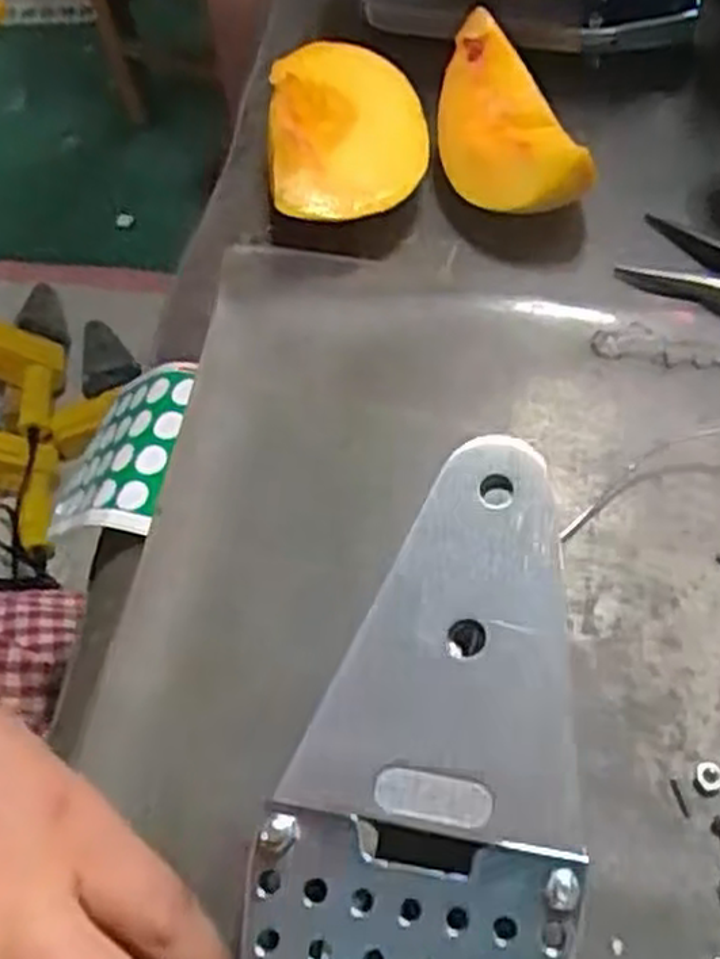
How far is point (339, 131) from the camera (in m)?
0.325
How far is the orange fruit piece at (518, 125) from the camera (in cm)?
34.1
